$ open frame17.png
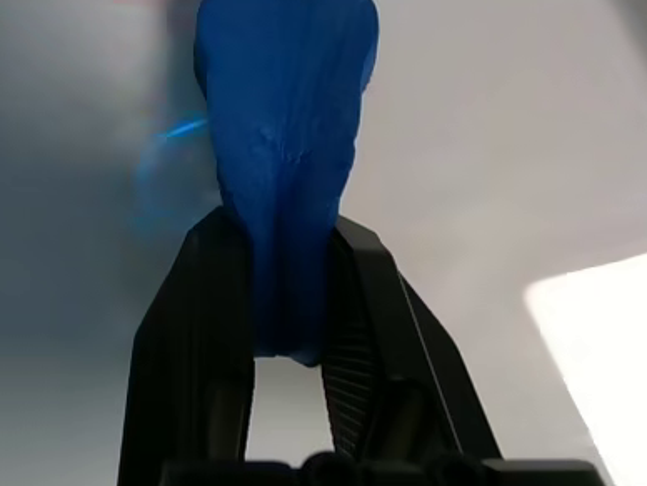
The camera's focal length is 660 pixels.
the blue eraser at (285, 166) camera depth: 4.6 in
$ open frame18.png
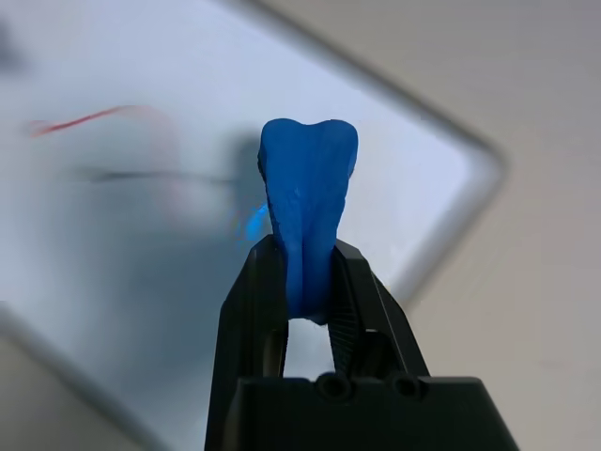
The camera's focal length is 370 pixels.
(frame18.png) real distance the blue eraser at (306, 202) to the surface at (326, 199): 0.3 in
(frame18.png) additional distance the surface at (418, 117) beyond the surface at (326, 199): 3.6 in
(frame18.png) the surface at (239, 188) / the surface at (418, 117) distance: 4.3 in
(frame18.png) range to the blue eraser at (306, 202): 4.6 in
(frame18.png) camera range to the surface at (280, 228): 4.5 in
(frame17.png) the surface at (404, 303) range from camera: 4.0 in
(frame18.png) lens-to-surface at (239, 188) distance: 8.2 in
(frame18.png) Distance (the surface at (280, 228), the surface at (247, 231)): 3.9 in
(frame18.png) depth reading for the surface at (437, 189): 8.2 in
